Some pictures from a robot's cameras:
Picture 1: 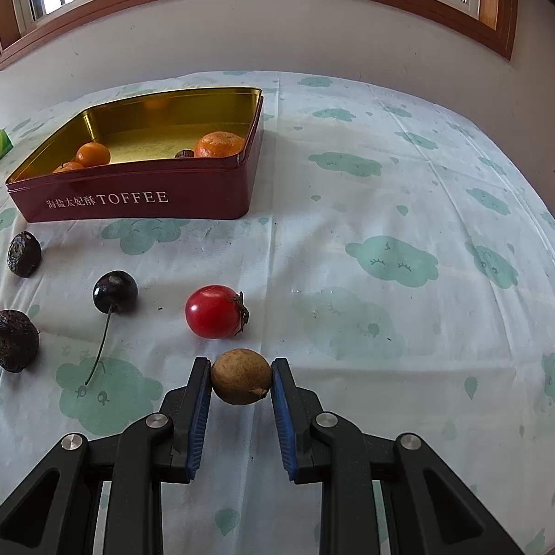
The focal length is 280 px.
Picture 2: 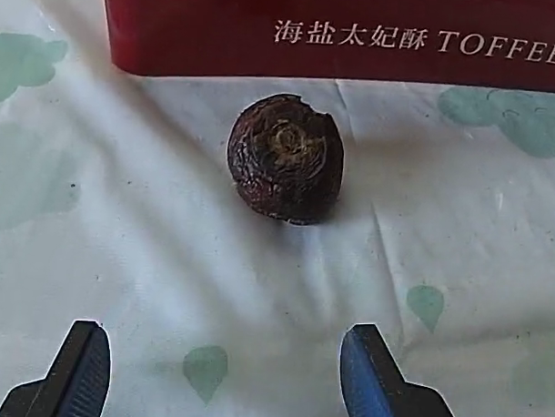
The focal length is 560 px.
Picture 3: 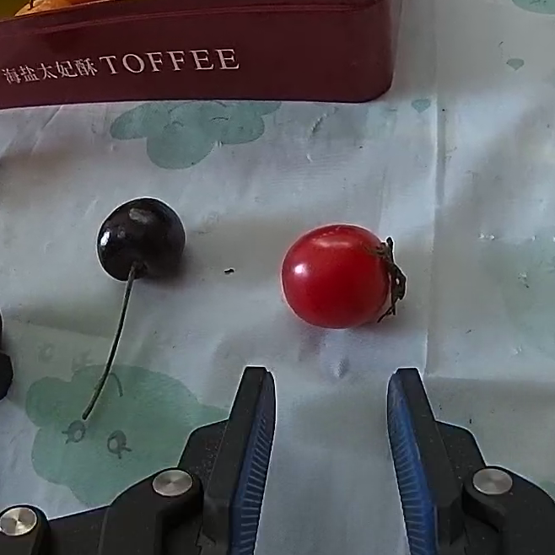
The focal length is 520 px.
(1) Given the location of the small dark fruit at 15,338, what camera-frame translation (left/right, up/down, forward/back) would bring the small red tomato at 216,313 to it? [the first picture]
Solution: 12.5 cm left, 1.8 cm down, 0.6 cm back
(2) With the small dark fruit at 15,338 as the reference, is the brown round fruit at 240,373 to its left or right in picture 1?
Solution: right
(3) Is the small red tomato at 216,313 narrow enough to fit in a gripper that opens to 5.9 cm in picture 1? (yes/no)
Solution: yes
